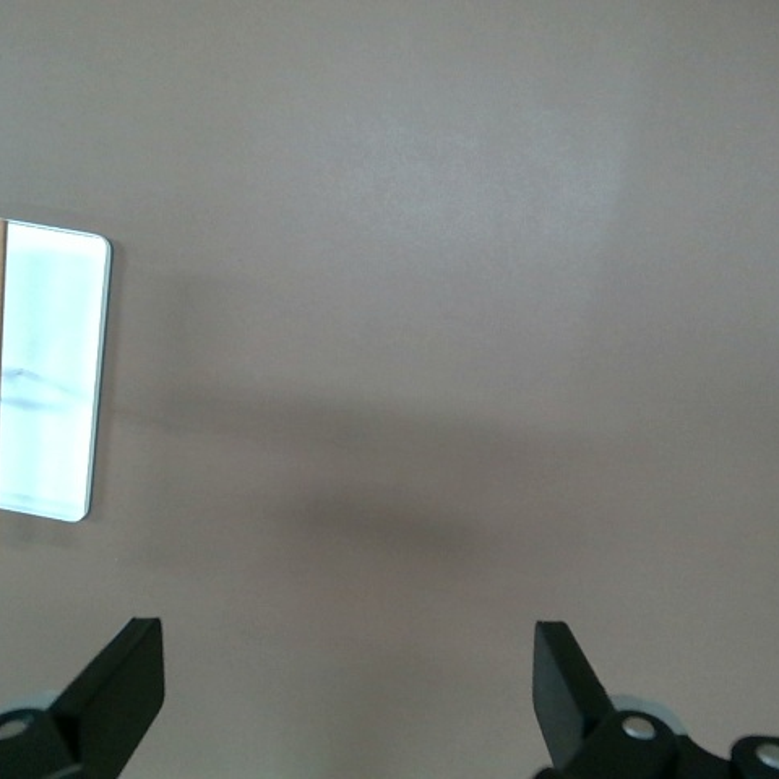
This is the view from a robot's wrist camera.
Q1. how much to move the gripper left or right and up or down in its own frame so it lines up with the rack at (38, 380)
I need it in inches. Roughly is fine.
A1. You'd move 11 inches left and 2 inches up.

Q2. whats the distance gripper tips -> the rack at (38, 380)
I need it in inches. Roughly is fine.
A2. About 18 inches straight-line.

